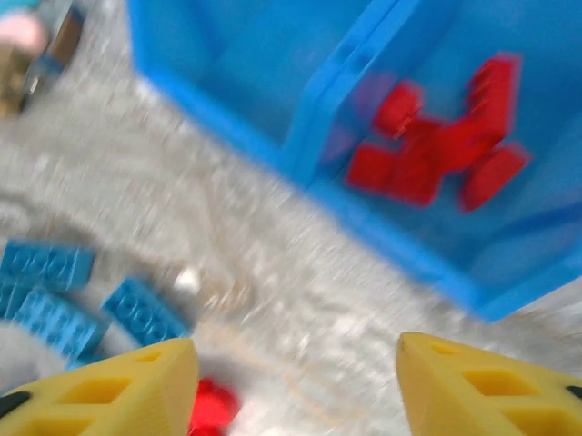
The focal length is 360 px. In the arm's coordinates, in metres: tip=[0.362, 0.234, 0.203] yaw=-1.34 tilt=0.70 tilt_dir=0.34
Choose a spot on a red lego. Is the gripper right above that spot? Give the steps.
Red lego: at (494, 170)
Where the gripper would land: (318, 324)
Error right in the image ~ 0.129 m
Error up in the image ~ 0.105 m
Image right, in the arm's axes = (cos(yaw), sin(yaw)) = (cos(-1.34), sin(-1.34)) = (0.229, -0.973)
Image up, in the arm's axes = (-sin(yaw), cos(yaw)) = (0.973, 0.229)
Move = error right * image right + error up * image up = 0.129 * (0.229, -0.973) + 0.105 * (0.973, 0.229) = (0.132, -0.101) m
New position = tip + move = (0.362, 0.234) + (0.132, -0.101) = (0.494, 0.133) m
Distance to move = sqrt(0.132**2 + (-0.101)**2) = 0.166 m
Lined up (within 0.02 m)? 0.166 >= 0.02, so no
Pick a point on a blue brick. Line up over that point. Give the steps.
Blue brick: at (134, 304)
Where the gripper would land: (318, 324)
Error right in the image ~ -0.139 m
Error up in the image ~ 0.017 m
Image right, in the arm's axes = (cos(yaw), sin(yaw)) = (cos(-1.34), sin(-1.34)) = (0.229, -0.973)
Image up, in the arm's axes = (-sin(yaw), cos(yaw)) = (0.973, 0.229)
Move = error right * image right + error up * image up = -0.139 * (0.229, -0.973) + 0.017 * (0.973, 0.229) = (-0.015, 0.139) m
New position = tip + move = (0.362, 0.234) + (-0.015, 0.139) = (0.347, 0.373) m
Distance to move = sqrt((-0.015)**2 + 0.139**2) = 0.140 m
Lined up before the move (within 0.02 m)? 0.140 >= 0.02, so no
